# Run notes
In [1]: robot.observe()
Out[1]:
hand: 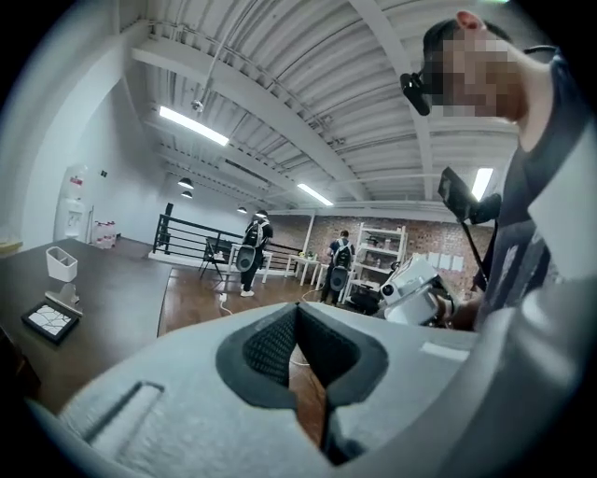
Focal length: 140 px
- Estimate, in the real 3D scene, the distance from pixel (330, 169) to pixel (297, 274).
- approx. 3.46 m
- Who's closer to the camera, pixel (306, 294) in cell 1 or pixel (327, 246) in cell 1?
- pixel (306, 294) in cell 1
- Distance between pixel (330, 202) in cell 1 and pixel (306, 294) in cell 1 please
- approx. 2.31 m
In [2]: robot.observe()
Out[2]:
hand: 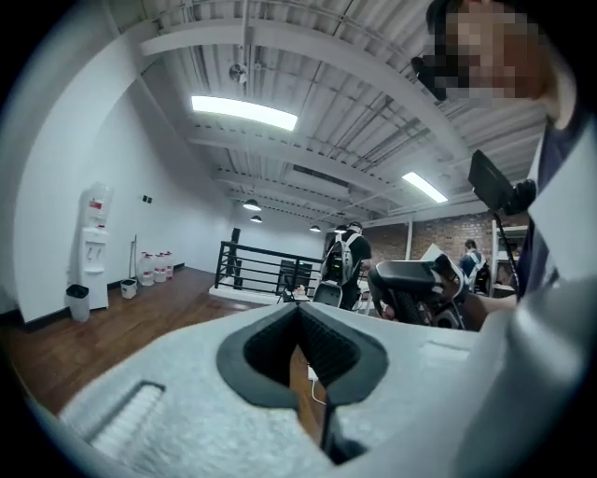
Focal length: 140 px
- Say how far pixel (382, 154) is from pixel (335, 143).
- approx. 0.85 m
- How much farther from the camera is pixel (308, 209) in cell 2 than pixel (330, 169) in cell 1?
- 2.39 m
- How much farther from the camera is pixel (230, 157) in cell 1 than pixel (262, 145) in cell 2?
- 0.63 m
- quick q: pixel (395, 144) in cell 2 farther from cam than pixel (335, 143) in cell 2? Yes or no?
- no
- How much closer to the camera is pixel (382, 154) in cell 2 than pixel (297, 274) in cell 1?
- 2.64 m
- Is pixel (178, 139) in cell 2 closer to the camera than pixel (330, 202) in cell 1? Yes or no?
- yes
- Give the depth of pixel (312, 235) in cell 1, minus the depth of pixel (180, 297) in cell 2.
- 3.19 m
